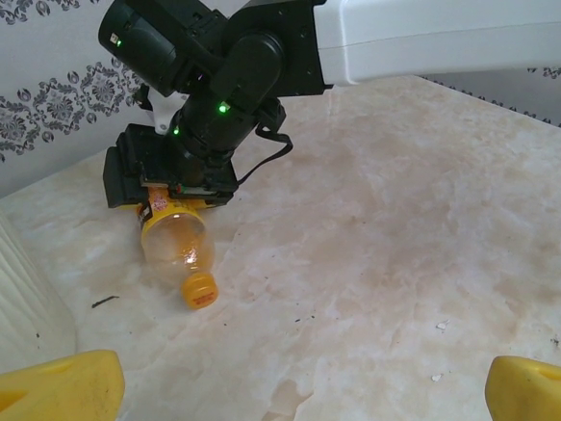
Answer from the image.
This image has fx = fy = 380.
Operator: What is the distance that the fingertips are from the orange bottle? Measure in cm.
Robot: About 28.0 centimeters.
